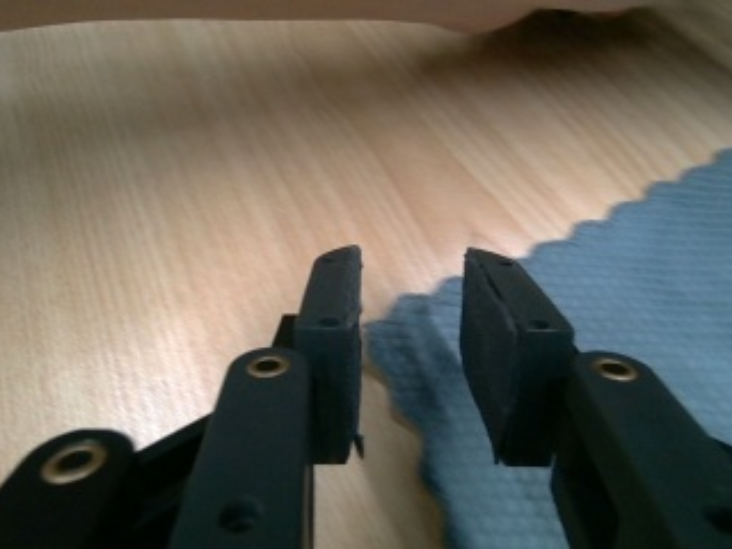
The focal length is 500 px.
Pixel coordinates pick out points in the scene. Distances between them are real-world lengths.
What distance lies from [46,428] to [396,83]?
5.41 inches

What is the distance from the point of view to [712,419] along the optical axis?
10.7 centimetres

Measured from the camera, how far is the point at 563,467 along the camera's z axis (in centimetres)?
7.0

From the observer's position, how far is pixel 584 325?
4.68 inches

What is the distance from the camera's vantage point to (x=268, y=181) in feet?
0.47

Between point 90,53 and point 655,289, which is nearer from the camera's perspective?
point 655,289

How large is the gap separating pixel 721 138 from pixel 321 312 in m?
0.15

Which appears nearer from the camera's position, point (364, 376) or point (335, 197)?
point (364, 376)

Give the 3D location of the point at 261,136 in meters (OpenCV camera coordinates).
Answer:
(-0.032, -0.042, 0.153)

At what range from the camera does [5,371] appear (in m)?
0.12

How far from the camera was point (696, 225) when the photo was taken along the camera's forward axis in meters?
0.13

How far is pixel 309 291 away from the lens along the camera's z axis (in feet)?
0.27

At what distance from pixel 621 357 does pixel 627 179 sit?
92 mm

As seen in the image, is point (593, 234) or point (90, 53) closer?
point (593, 234)

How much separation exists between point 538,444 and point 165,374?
0.08 m

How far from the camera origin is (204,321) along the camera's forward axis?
0.12 meters

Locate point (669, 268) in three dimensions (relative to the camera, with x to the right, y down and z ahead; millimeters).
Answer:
(78, -1, 127)
